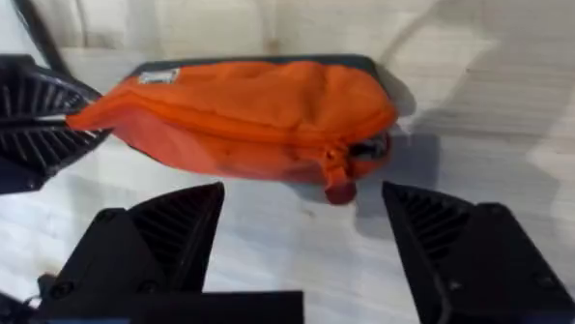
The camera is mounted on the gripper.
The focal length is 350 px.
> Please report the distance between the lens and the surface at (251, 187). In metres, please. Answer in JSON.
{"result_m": 0.303}
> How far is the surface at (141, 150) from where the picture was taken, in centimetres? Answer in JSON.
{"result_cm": 25.4}
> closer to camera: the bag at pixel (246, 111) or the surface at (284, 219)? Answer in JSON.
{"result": "bag at pixel (246, 111)"}
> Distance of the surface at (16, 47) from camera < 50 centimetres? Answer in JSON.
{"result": true}
